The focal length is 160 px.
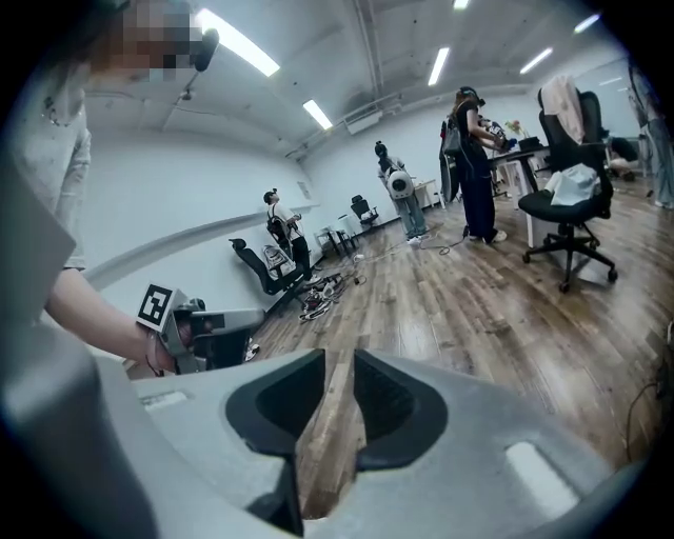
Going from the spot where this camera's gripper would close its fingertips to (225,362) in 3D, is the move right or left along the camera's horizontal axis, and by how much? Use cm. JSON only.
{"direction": "left", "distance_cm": 17.0}

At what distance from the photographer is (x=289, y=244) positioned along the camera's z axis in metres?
2.495

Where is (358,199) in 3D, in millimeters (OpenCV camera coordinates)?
(679, -2220, 4802)

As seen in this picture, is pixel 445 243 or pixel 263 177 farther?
pixel 263 177

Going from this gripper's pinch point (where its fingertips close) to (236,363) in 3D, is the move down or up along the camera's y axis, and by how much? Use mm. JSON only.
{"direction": "down", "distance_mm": 104}

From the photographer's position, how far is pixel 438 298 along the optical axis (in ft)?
3.364

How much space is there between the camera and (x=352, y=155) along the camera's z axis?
430.3cm

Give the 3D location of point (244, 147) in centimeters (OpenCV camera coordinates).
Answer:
(-192.4, -252.1, 254.6)

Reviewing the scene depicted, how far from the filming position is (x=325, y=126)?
118.25 inches

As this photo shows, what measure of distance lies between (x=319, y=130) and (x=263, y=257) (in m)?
4.168

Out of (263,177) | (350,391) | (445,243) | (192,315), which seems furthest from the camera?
(263,177)

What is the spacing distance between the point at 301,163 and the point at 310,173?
46.3 centimetres

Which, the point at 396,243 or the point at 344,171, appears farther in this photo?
the point at 344,171

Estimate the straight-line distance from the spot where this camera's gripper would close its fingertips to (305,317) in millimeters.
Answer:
1637

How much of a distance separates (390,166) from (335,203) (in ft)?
10.304

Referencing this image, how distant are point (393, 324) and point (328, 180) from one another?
508.1cm

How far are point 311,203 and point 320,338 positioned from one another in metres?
4.219

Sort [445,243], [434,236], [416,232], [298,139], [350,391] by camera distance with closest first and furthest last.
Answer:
1. [350,391]
2. [445,243]
3. [434,236]
4. [416,232]
5. [298,139]

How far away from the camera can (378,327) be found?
1070 millimetres

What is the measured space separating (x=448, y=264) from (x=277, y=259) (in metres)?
1.992

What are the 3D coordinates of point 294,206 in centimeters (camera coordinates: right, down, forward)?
(-105.1, -151.8, 365.8)

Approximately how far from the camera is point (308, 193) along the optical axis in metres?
4.589

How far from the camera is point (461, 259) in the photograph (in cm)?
128.4

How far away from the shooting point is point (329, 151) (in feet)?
14.433

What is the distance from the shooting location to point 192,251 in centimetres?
148.0

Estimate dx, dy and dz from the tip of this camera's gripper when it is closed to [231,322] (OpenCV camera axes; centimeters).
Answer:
(-13.2, 1.8, 7.3)

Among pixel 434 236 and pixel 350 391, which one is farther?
pixel 434 236
